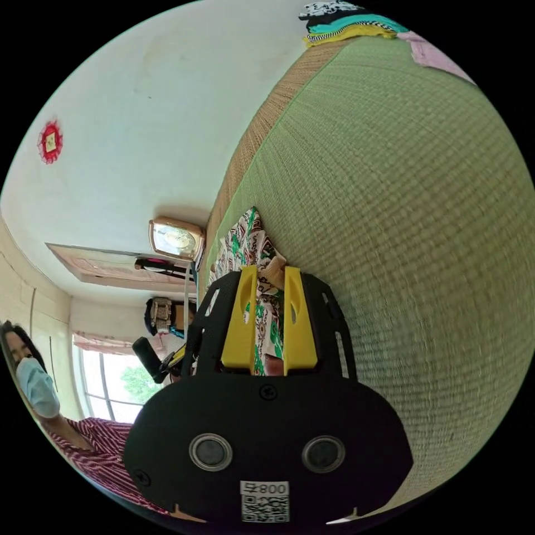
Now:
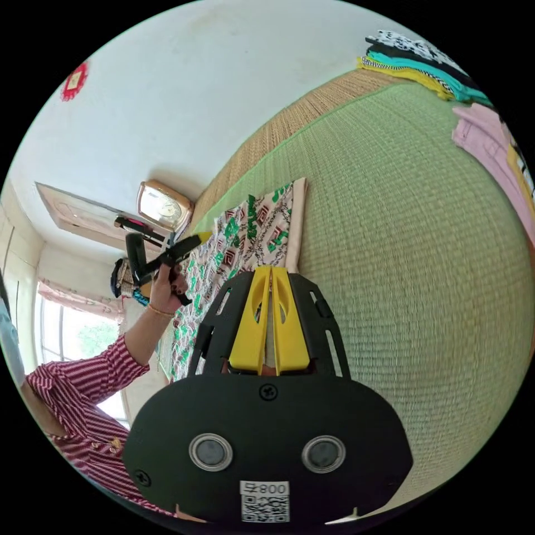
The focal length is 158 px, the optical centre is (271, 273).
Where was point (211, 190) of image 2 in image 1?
[216, 210]
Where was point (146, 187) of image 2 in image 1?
[155, 225]
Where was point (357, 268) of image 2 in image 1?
[387, 223]
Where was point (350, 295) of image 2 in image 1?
[390, 259]
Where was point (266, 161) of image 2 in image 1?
[256, 161]
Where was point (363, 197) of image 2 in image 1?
[362, 146]
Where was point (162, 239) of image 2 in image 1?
[184, 270]
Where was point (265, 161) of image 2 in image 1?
[255, 161]
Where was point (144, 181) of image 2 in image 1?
[152, 220]
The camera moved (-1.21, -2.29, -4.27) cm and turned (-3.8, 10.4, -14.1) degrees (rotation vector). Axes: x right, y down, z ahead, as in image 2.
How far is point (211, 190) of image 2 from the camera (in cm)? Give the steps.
In image 1: (216, 210)
Lens distortion: too large to triangulate
Depth by eye ≈ 75.3 cm
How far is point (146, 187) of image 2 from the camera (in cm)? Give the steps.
In image 1: (155, 225)
Lens distortion: too large to triangulate
Depth by eye ≈ 72.0 cm
